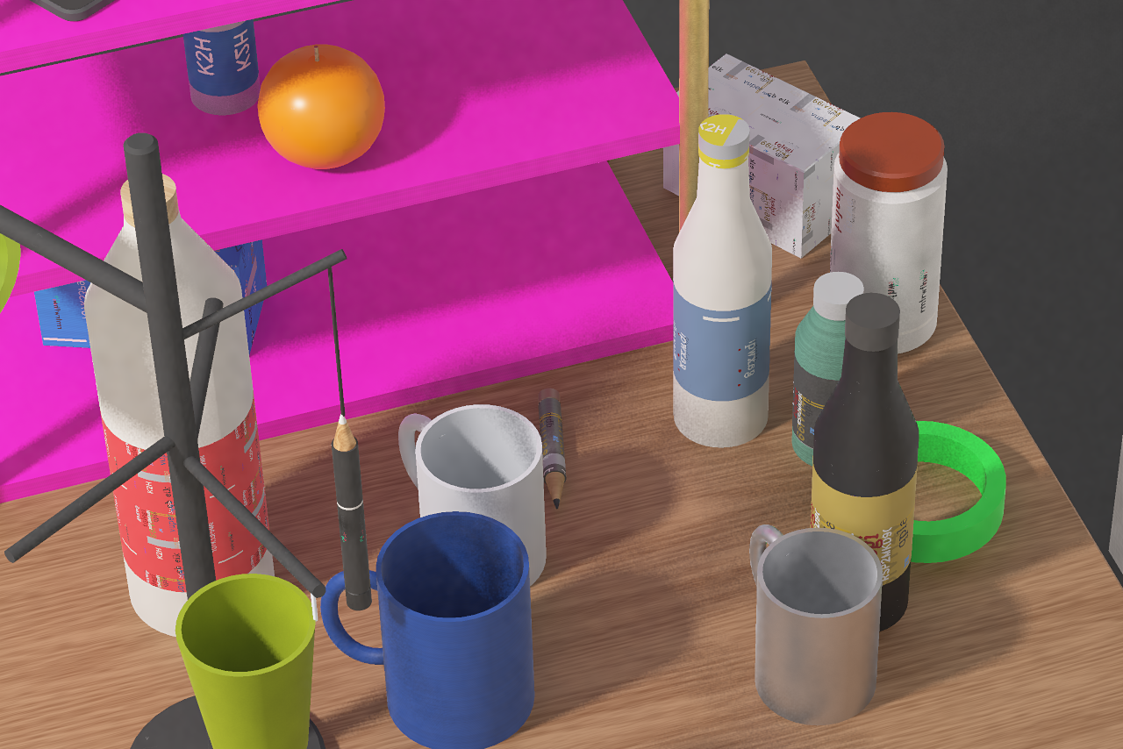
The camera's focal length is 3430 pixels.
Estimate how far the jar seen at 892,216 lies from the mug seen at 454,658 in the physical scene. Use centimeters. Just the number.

42

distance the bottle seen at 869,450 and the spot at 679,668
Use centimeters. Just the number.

19

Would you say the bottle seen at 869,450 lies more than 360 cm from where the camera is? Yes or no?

no

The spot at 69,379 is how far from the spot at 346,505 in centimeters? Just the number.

42

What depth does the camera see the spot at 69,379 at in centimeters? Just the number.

219

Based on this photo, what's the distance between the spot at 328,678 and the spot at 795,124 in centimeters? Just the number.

52

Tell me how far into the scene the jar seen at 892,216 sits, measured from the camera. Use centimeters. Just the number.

212

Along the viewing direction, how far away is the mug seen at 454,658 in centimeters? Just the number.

192

